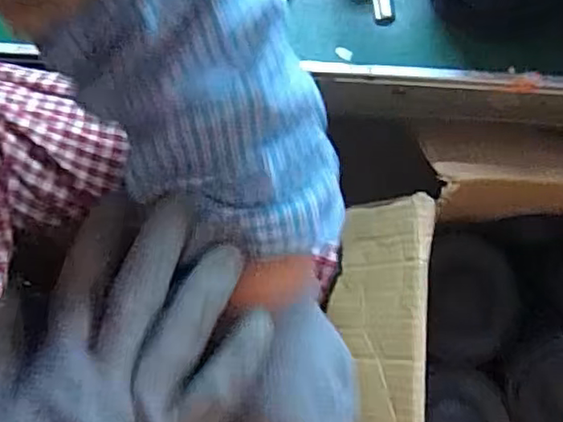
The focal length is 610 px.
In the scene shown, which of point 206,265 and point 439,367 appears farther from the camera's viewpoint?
point 439,367

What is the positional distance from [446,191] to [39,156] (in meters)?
0.329

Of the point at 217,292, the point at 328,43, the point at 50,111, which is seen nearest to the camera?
the point at 217,292

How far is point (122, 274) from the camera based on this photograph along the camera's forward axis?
0.283 metres

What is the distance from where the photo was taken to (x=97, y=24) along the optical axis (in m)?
0.245

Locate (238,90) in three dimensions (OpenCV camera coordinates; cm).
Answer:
(-1.9, -5.5, 26.7)

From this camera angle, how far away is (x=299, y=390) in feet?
1.045

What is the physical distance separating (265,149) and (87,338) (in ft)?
0.361

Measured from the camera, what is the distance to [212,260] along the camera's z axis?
0.284 meters

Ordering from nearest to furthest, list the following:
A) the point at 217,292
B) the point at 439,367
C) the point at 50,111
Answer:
the point at 217,292, the point at 50,111, the point at 439,367

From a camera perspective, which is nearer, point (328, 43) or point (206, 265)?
point (206, 265)

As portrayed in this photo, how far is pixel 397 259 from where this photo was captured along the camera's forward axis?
21.11 inches

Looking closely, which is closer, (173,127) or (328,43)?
(173,127)

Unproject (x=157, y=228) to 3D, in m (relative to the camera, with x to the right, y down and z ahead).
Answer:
(-0.056, 0.006, 0.287)

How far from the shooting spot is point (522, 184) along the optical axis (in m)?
0.549

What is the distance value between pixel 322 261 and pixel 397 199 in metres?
0.180

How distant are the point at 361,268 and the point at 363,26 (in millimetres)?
221

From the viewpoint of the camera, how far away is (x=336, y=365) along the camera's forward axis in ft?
1.114

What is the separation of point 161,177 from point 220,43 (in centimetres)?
6.9

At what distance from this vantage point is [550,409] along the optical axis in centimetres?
60.6

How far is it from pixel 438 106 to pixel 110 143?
0.391m

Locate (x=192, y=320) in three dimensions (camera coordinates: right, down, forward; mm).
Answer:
(-38, 45, 281)

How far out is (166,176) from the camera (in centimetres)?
28.5
